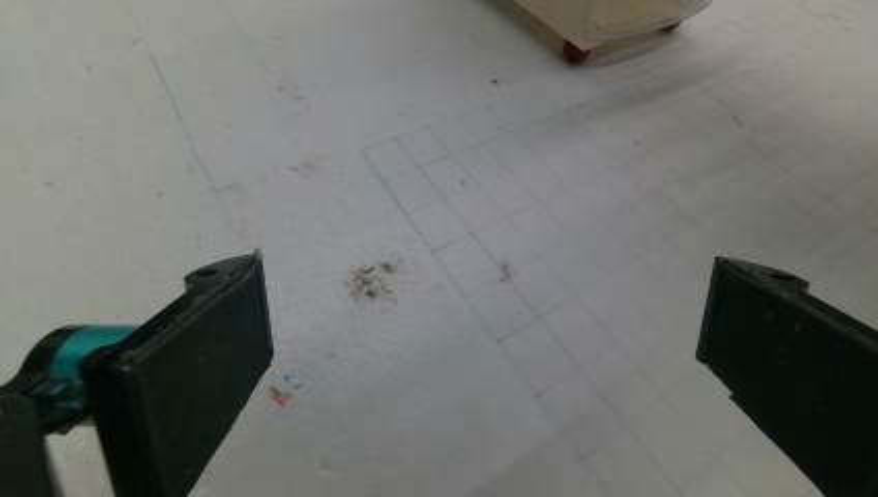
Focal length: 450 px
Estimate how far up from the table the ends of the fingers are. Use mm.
The tips are 64 millimetres up.
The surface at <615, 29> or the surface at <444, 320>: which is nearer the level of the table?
It's the surface at <444, 320>.
